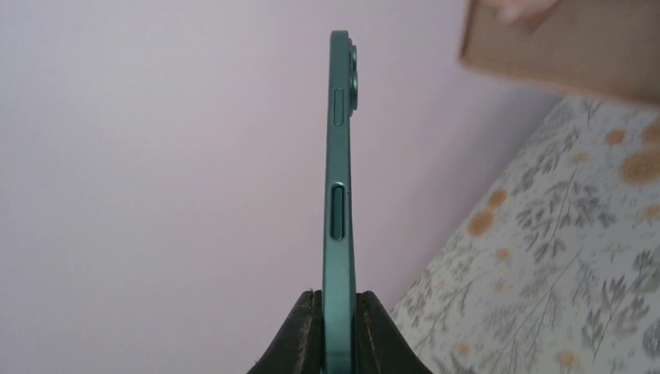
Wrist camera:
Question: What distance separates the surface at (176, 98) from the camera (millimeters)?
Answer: I'd estimate 384 mm.

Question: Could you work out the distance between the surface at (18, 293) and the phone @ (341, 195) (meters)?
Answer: Around 0.528 m.

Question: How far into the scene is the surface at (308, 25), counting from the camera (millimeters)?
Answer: Estimated at 386 mm.

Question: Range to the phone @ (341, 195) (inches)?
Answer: It's about 3.7 in away.

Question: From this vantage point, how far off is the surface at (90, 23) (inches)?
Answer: 13.5 in or so.

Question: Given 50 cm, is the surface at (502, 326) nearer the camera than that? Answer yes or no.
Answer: yes

